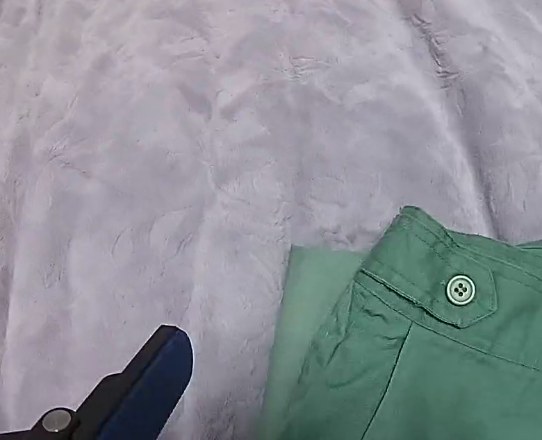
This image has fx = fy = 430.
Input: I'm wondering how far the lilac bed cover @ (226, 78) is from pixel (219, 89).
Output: 0.4 inches
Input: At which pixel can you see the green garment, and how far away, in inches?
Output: (469, 425), 7.2 inches
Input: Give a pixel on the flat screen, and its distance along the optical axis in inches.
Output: Can't see any flat screen
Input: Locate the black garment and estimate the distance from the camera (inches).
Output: No black garment in view
